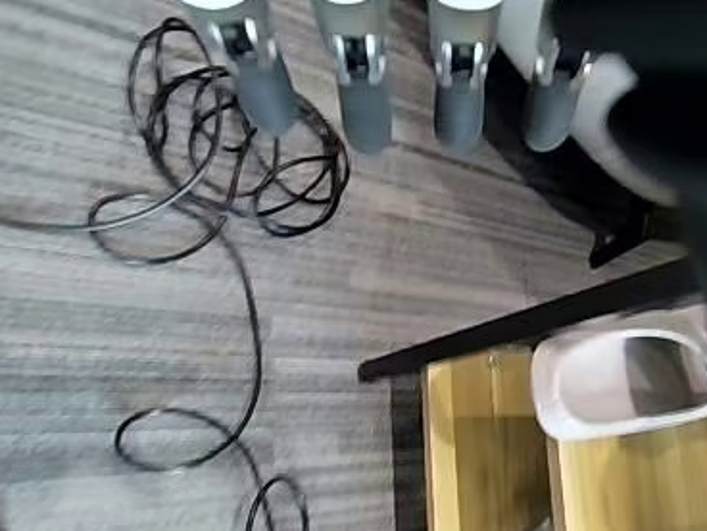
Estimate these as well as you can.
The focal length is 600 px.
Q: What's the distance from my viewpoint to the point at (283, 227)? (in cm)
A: The depth is 69.5 cm.
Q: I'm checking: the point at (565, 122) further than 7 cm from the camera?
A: Yes.
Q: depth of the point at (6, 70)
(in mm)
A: The depth is 628 mm.
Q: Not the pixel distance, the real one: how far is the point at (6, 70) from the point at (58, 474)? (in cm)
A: About 37.3 cm apart.
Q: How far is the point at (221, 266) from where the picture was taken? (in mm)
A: 652 mm or so.
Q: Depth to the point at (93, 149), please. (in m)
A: It's 0.636 m away.
